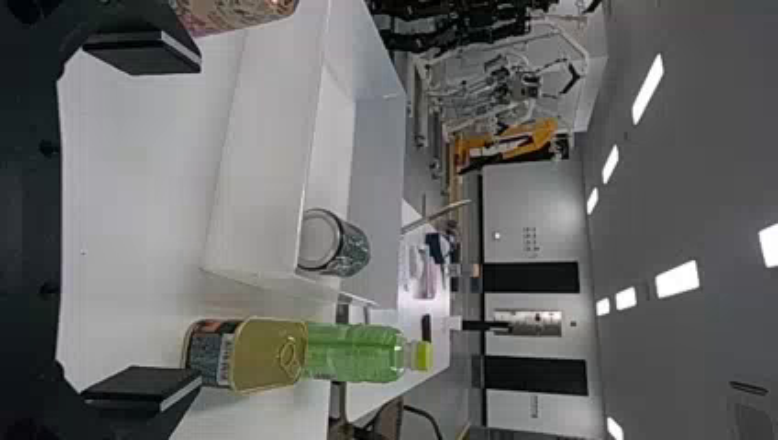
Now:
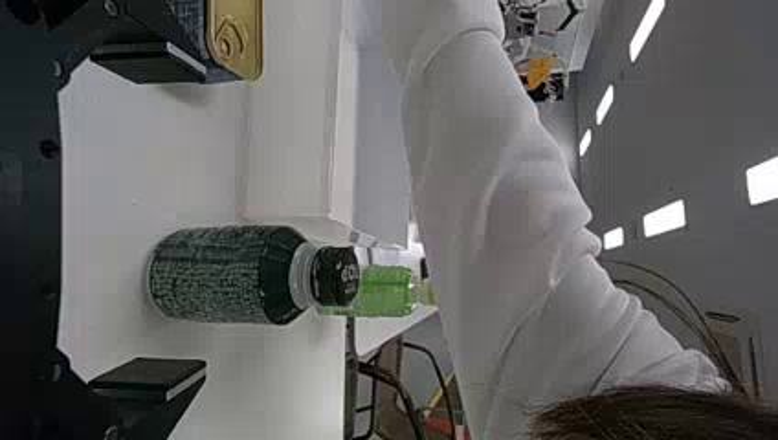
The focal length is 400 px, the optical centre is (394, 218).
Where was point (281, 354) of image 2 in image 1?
[251, 422]
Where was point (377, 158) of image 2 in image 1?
[371, 211]
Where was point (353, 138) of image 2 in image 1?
[347, 190]
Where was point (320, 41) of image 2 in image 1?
[307, 92]
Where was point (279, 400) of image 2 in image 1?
out of view
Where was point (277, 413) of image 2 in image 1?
out of view
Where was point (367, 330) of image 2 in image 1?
[359, 393]
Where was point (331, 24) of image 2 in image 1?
[319, 76]
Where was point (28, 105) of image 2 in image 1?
on the gripper
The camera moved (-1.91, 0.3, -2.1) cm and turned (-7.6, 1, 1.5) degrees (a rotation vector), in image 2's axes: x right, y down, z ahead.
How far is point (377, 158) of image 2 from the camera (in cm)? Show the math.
Same point in image 1: (371, 211)
Lens distortion: small
Without the rotation = (371, 211) rotated by (7.6, -1, -1.5) degrees = (363, 158)
Shift in x = 363 − 377 = -14 px
Pixels from centre = 363 − 394 = -31 px
Depth = (focal length × move right − pixels from centre × move ahead) ÷ shift = (400 × (-1.91) − (-31) × (-2.1)) ÷ (-14) = (-764 − 65.1) ÷ (-14) = -829.1 ÷ (-14) = 59.2 cm
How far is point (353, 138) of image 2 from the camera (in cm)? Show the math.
Same point in image 1: (347, 190)
Lens distortion: small
Without the rotation = (347, 190) rotated by (7.6, -1, -1.5) degrees = (338, 137)
Shift in x = 338 − 353 = -15 px
Pixels from centre = 338 − 394 = -56 px
Depth = (focal length × move right − pixels from centre × move ahead) ÷ shift = (400 × (-1.91) − (-56) × (-2.1)) ÷ (-15) = (-764 − 117.6) ÷ (-15) = -881.6 ÷ (-15) = 58.8 cm
